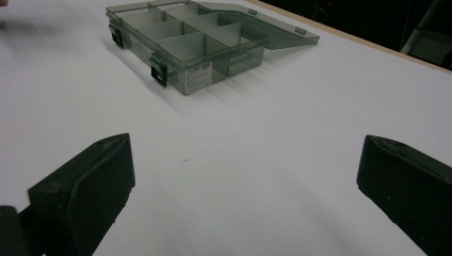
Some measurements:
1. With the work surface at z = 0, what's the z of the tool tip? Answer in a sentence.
The drop is 7 cm.
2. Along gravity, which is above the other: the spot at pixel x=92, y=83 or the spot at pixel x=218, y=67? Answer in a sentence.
It's the spot at pixel x=218, y=67.
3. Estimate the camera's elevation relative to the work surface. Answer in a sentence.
It's 15 cm up.
